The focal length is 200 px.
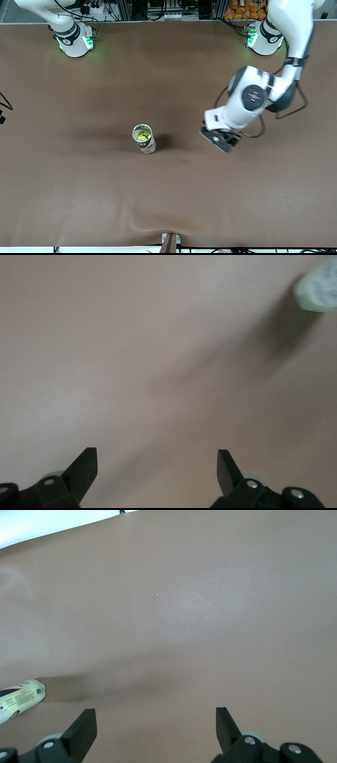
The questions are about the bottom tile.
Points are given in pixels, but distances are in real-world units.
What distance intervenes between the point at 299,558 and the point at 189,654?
0.395m

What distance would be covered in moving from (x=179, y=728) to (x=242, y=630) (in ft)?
1.089

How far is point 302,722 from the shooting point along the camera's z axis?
1.878ft

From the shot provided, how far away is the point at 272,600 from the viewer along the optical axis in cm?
55.7

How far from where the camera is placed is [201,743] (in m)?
0.587

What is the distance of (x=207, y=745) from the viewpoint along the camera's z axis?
1.925 ft

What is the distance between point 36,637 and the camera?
1.922 ft

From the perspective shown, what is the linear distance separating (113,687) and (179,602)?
1.000 ft

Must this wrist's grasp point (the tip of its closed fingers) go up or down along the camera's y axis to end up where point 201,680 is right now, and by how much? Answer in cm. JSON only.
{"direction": "down", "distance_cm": 6.2}

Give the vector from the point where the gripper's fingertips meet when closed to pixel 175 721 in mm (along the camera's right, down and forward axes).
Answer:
(26, 183, 422)

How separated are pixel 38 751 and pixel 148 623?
48.3 centimetres

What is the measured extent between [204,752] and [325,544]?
2.182 feet

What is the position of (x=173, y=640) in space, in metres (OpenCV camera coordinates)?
(0.010, 0.007, 0.573)

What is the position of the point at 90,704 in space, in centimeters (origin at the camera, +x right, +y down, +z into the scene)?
(-23.3, 19.7, 59.3)

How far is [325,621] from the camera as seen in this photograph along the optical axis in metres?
0.553

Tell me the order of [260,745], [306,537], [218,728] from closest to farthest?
[260,745] → [218,728] → [306,537]

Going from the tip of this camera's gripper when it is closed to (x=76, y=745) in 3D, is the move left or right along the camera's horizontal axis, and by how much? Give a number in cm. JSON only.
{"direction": "left", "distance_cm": 4.4}

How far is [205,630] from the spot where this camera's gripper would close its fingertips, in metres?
0.427

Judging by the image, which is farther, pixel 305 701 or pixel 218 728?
pixel 305 701

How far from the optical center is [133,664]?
58.1cm

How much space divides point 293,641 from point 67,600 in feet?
2.110

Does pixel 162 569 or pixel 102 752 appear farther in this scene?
pixel 102 752

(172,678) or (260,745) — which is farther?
(172,678)

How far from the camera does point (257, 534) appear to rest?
549mm

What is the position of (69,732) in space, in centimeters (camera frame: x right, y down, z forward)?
(-5.7, 5.5, 11.6)

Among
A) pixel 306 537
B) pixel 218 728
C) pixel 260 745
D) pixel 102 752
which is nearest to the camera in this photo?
pixel 260 745

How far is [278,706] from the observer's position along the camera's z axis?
0.572 m
